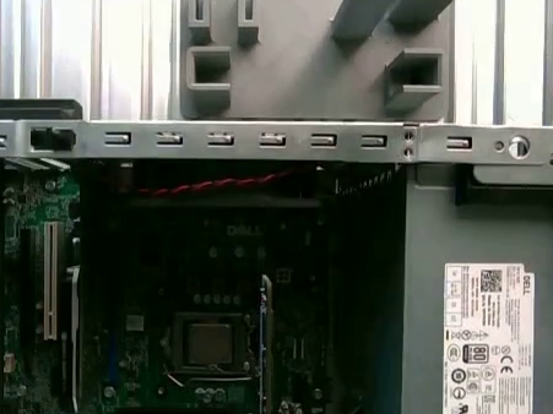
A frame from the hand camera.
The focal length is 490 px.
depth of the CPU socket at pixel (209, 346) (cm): 35
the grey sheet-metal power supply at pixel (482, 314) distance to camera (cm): 23
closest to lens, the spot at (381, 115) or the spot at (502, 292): spot at (502, 292)
